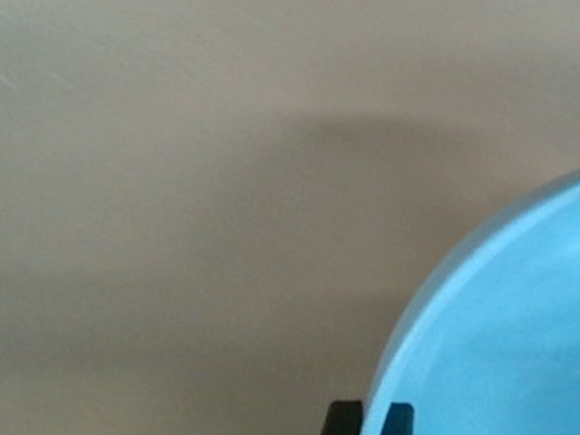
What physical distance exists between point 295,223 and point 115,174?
59 mm

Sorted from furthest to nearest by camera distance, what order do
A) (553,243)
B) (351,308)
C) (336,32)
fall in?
1. (351,308)
2. (336,32)
3. (553,243)

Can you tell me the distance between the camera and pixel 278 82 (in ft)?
0.76

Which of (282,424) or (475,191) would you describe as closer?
(475,191)

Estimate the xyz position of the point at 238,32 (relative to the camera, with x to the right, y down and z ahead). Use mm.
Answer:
(-15, -57, 227)

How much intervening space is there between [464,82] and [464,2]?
0.03m

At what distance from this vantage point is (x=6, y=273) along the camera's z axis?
25.1 centimetres

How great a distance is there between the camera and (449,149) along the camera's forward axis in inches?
9.13

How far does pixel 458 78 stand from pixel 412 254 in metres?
0.06

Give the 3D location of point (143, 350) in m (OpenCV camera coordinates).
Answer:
(-0.048, 0.045, 0.256)

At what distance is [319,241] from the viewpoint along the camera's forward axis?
24.3 cm

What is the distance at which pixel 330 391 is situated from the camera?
25.6 cm

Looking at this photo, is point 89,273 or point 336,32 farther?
point 89,273

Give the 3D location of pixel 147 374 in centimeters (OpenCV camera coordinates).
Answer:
(-4.8, 5.4, 25.8)

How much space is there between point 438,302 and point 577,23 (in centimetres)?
13.5

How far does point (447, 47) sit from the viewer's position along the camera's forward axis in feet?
0.73

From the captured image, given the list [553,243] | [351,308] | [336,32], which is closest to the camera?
[553,243]

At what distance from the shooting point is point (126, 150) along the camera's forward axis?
0.782 feet

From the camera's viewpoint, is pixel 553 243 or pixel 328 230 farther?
pixel 328 230

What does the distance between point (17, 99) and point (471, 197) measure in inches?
5.76

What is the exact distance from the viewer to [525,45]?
0.22 meters

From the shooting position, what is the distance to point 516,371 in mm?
178
